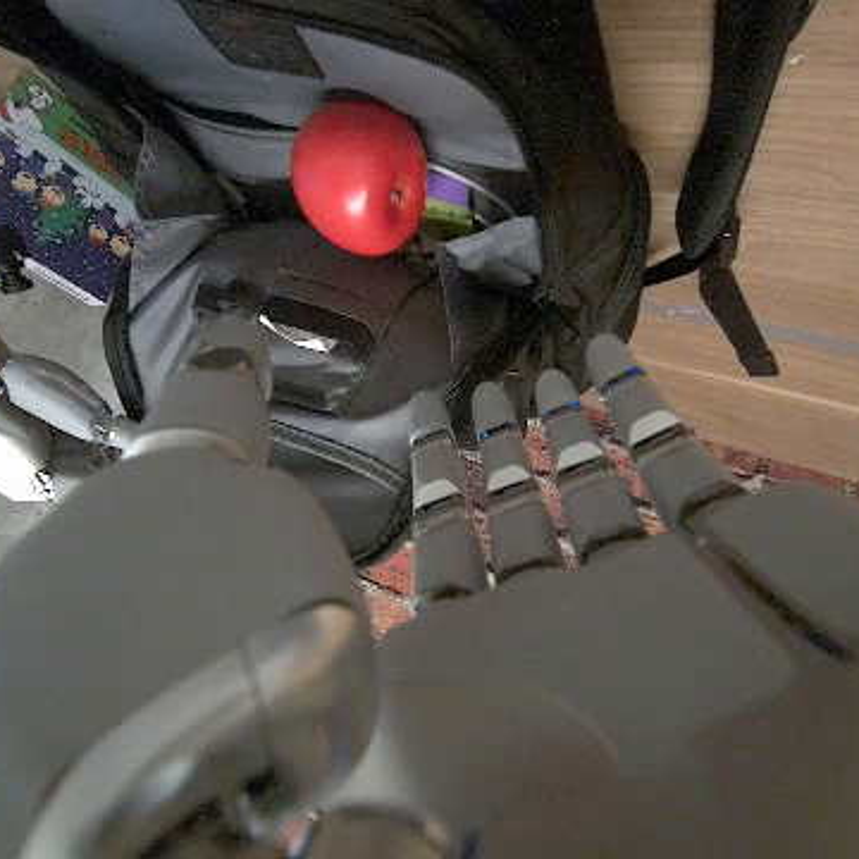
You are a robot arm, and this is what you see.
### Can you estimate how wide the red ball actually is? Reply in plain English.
The red ball measures 7.6 cm across.

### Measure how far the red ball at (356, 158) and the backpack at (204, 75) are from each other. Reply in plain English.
Measured in 3D, the distance from the red ball at (356, 158) to the backpack at (204, 75) is 11.7 cm.

